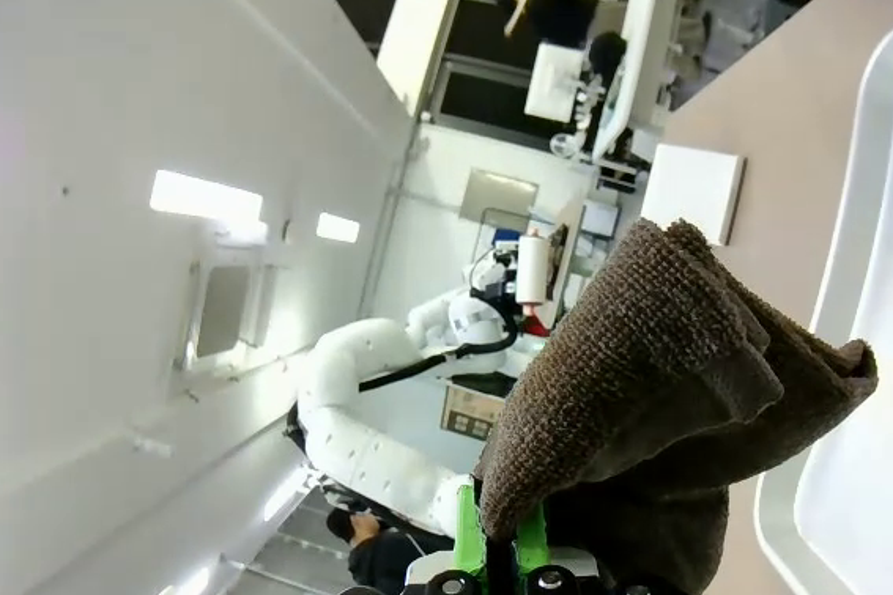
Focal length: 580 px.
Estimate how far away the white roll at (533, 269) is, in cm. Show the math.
True span ≈ 10.5 cm
Endpoints: (531, 305), (535, 237)
Apparent span = sqrt((535 - 531)^2 + (305 - 237)^2) = 68 px
Depth = focal length * true span / apparent span = 580 * 10.5 / 68 = 89.6 cm
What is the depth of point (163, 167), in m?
2.21
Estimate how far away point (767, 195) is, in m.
0.52
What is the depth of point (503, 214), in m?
6.02
